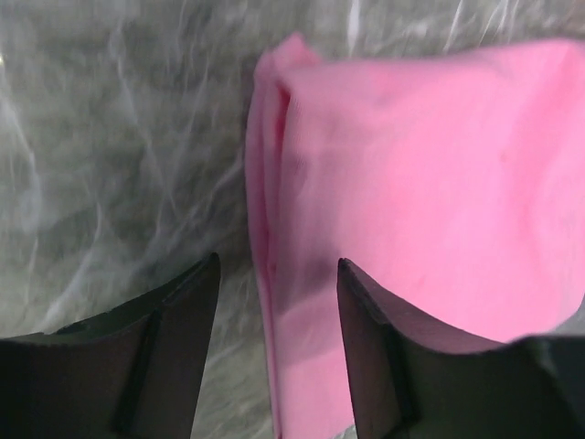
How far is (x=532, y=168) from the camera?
202 millimetres

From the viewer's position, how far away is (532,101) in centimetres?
18.6

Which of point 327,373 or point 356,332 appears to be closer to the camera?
point 356,332

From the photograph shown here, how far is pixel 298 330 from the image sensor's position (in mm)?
164

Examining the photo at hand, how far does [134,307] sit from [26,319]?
64mm

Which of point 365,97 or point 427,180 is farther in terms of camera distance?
point 427,180

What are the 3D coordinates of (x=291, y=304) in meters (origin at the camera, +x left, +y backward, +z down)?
(0.000, -0.158, 0.036)

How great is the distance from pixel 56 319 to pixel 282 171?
100 mm

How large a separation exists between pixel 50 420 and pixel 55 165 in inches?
3.35

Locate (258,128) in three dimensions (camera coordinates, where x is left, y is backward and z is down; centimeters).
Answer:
(1.3, -13.7, -3.6)

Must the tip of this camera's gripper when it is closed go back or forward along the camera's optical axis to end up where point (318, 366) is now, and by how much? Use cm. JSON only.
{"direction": "forward", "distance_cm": 2.7}

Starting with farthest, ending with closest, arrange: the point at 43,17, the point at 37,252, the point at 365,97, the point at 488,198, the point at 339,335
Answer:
the point at 488,198 → the point at 339,335 → the point at 365,97 → the point at 37,252 → the point at 43,17

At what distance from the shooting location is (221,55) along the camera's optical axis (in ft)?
0.407

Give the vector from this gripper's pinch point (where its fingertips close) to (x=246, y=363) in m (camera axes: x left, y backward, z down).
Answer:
(0.017, -0.034, 0.055)

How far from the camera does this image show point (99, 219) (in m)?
0.123

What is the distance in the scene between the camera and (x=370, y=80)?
145 millimetres

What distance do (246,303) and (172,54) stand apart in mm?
109

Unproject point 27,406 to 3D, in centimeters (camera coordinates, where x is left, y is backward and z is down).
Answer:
(3.5, -4.7, 2.5)

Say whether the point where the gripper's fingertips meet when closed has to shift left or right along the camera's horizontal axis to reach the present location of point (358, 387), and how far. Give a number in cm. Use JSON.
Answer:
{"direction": "right", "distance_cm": 2.4}

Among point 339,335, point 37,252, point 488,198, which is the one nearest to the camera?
point 37,252

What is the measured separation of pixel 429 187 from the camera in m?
0.178

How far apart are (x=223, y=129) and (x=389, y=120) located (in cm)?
7.0

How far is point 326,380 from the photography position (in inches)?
7.19

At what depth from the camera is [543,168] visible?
203mm

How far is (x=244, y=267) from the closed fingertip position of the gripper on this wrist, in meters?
0.020

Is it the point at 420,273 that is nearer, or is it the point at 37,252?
the point at 37,252

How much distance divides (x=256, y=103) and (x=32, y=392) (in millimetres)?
112
